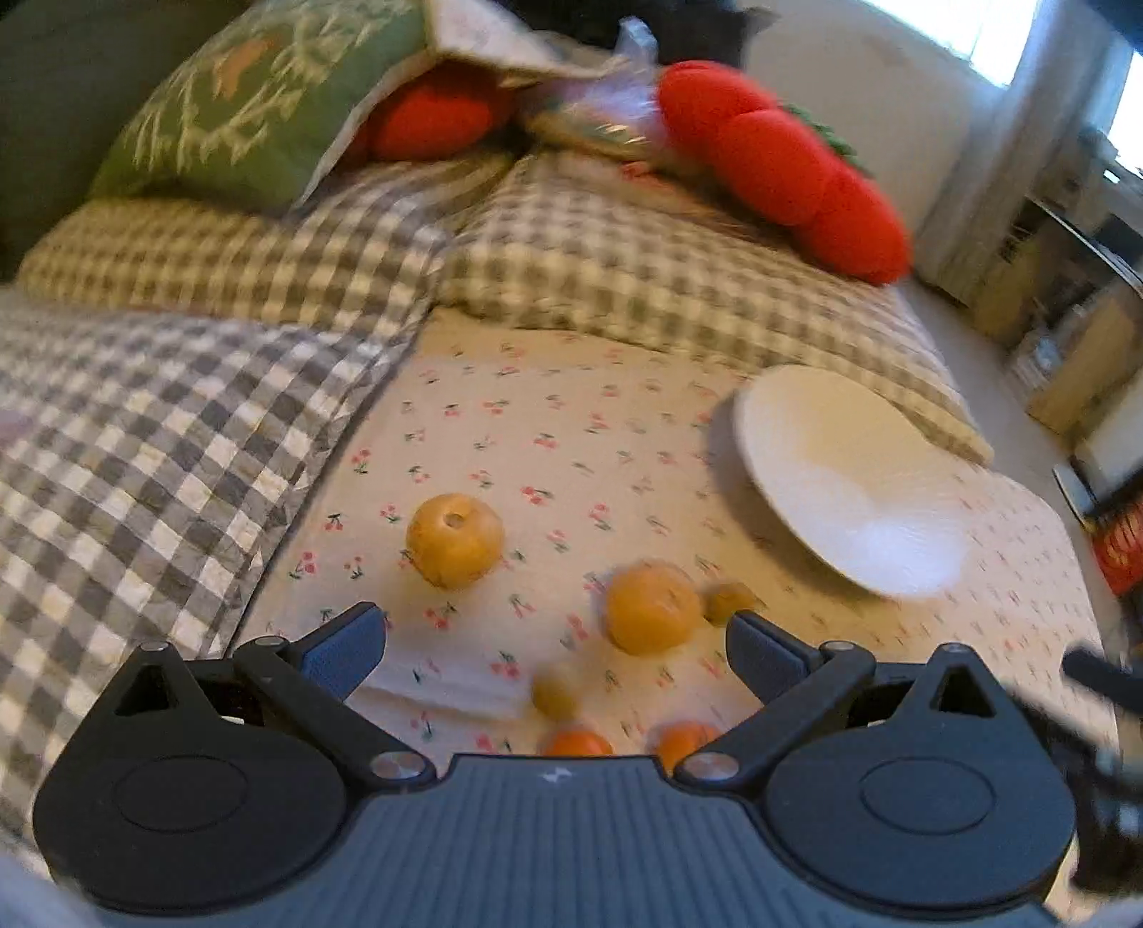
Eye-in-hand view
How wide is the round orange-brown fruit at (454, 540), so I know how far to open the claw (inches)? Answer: 1.9 in
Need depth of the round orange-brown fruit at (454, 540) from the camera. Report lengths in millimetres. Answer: 264 mm
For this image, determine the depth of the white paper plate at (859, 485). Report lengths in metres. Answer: 0.383 m
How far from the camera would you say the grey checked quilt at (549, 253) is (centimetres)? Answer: 40.0 cm
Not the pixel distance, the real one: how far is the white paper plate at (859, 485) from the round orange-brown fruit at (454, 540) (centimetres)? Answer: 32.2 cm
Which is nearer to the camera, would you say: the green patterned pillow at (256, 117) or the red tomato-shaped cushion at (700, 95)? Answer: the green patterned pillow
